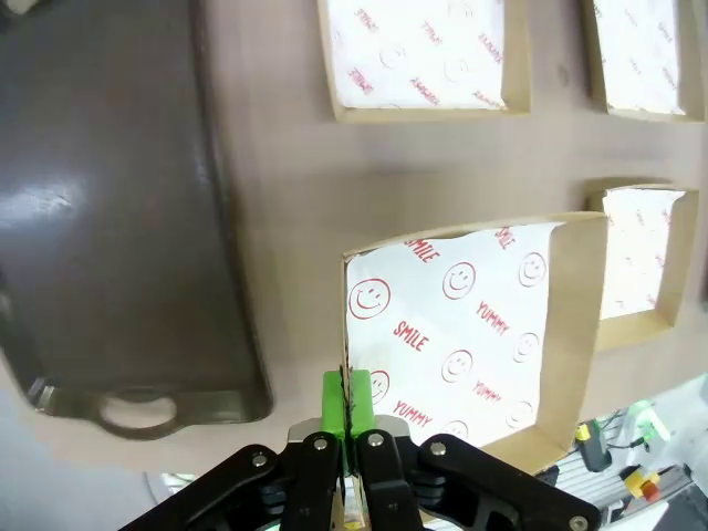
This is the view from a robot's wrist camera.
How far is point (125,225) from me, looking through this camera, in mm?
271
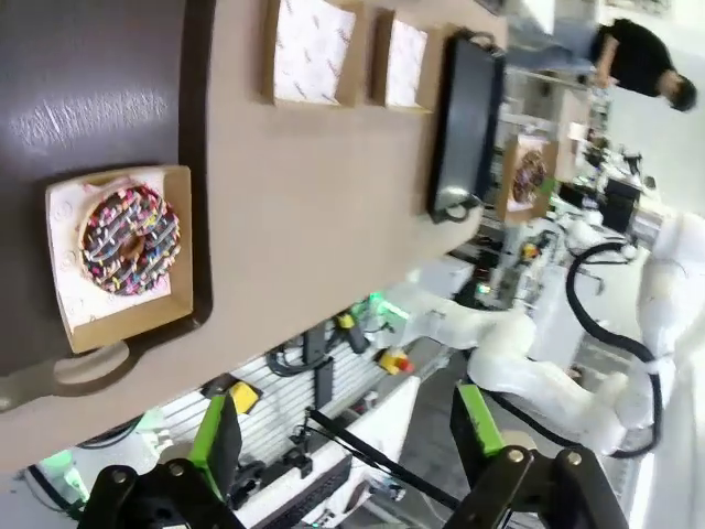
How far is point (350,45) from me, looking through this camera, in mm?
452
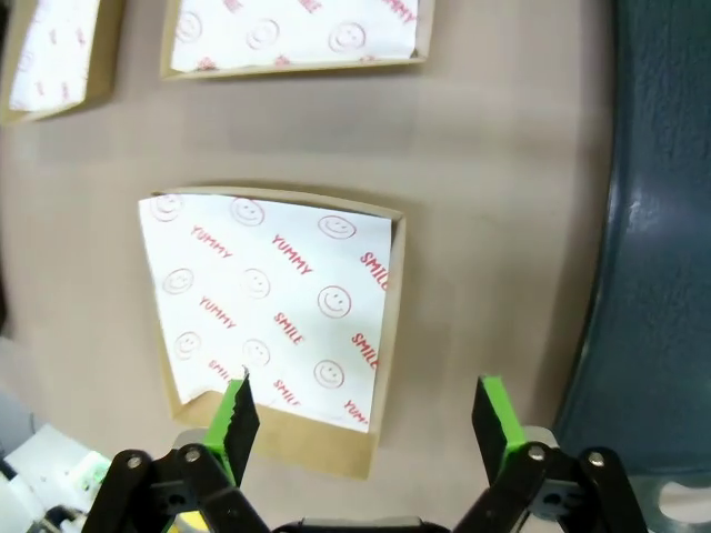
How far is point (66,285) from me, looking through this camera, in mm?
270
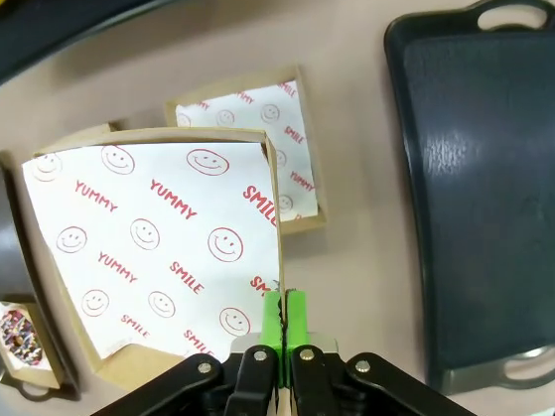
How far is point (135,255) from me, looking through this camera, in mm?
153
